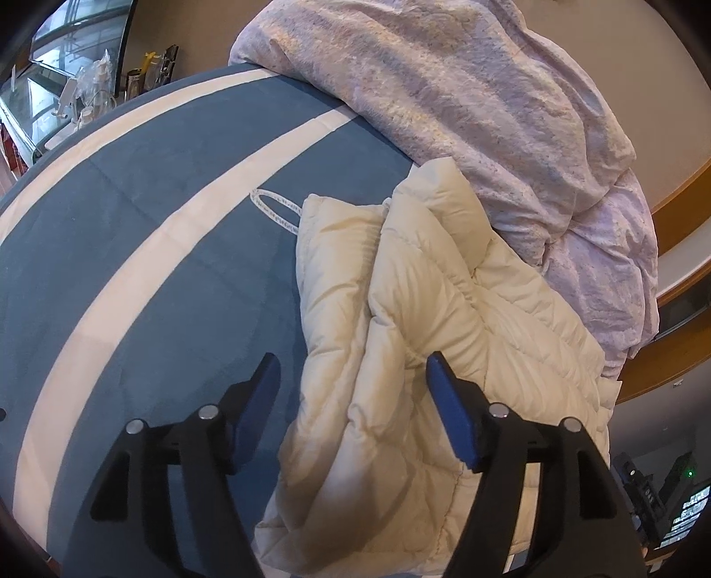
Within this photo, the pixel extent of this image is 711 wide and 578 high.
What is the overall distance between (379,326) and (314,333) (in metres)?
0.03

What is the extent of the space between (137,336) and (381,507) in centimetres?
13.4

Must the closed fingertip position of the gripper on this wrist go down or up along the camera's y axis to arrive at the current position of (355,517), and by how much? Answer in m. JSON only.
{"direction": "down", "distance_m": 0.049}

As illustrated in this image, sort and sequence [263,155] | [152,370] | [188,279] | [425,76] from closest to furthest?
[152,370]
[188,279]
[263,155]
[425,76]

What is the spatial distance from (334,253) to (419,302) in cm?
4.5

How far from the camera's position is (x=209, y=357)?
119 mm

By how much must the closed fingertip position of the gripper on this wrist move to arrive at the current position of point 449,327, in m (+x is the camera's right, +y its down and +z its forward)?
(0.048, -0.016, 0.000)

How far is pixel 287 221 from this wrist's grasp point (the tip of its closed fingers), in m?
0.11

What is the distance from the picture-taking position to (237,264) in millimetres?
149

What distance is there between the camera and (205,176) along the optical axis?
160 mm

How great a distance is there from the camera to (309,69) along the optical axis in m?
0.27

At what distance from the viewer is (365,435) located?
3.42 inches

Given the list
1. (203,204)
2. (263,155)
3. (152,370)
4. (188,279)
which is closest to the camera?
(152,370)

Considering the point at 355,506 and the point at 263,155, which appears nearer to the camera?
the point at 355,506

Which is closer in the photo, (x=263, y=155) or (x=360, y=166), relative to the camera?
(x=263, y=155)

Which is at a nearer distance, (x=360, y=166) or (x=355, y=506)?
(x=355, y=506)

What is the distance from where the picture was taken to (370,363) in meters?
0.10

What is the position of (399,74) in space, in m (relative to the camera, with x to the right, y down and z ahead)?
(0.058, -0.279, 0.268)

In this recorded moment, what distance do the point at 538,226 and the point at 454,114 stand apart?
8.86 inches

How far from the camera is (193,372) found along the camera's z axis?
0.366 ft

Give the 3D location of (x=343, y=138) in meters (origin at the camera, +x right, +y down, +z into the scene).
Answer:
(-0.012, -0.172, 0.276)

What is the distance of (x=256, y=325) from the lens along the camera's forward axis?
0.14 m

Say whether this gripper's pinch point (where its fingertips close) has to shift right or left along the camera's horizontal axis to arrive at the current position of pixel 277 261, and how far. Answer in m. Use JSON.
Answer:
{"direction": "left", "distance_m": 0.047}

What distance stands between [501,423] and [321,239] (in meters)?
0.11

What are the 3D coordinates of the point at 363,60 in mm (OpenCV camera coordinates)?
(12, -292, 257)

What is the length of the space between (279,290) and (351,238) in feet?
0.18

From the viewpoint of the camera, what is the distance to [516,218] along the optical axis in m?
0.36
